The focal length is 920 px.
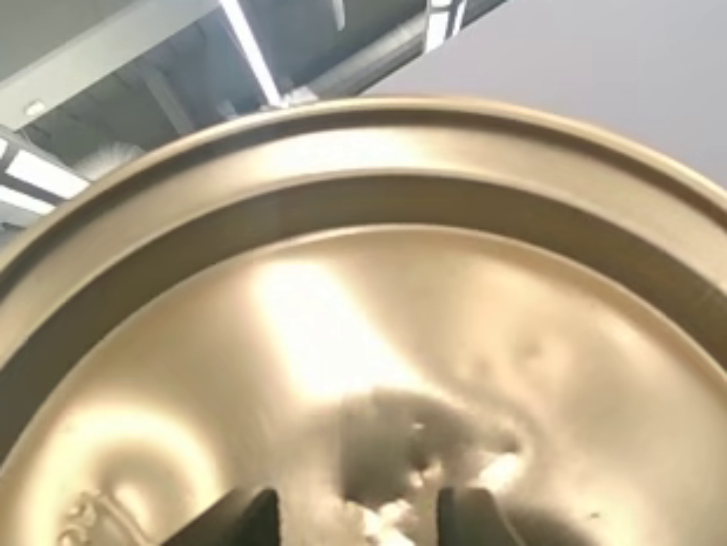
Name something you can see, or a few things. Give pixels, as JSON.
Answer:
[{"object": "lid", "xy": [465, 329]}]

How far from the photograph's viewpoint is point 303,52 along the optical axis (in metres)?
3.349

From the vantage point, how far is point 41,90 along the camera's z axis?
266.6cm

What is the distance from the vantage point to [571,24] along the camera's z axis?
16.10 inches

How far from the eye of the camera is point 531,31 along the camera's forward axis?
414 millimetres

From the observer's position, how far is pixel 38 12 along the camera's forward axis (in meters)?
2.397

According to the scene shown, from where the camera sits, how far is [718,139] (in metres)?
0.373

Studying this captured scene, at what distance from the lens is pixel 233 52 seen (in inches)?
120.30

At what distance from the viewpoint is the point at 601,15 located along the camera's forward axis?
40.8 centimetres
